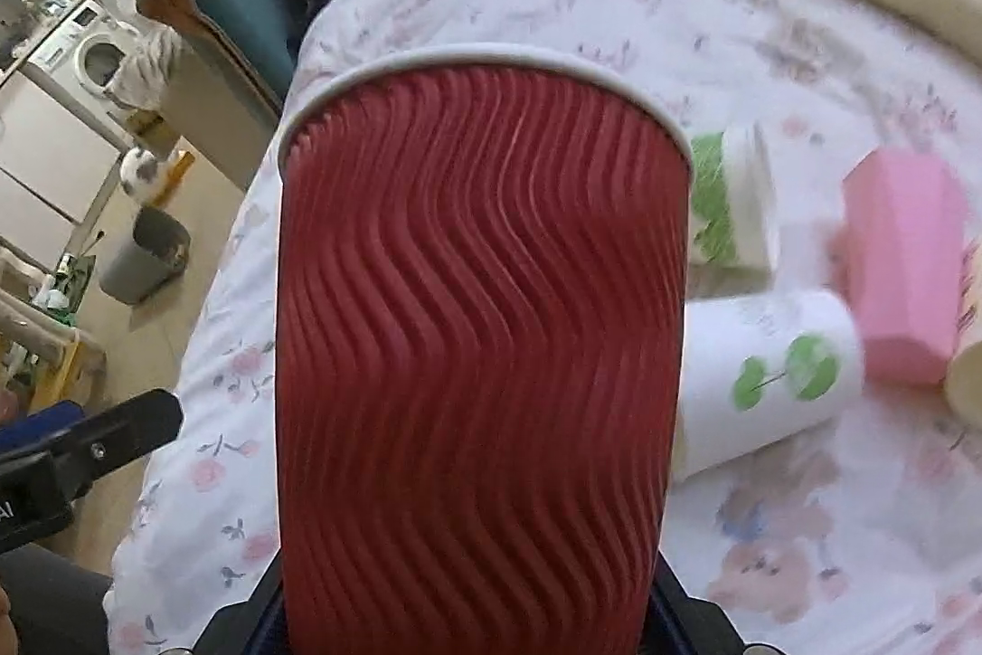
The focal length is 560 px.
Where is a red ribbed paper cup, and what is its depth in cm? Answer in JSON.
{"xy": [482, 232], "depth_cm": 6.8}
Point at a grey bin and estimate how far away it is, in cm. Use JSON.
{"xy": [155, 253], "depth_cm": 131.4}
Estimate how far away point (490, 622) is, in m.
0.07
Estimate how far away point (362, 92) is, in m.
0.07
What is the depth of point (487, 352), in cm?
6.9
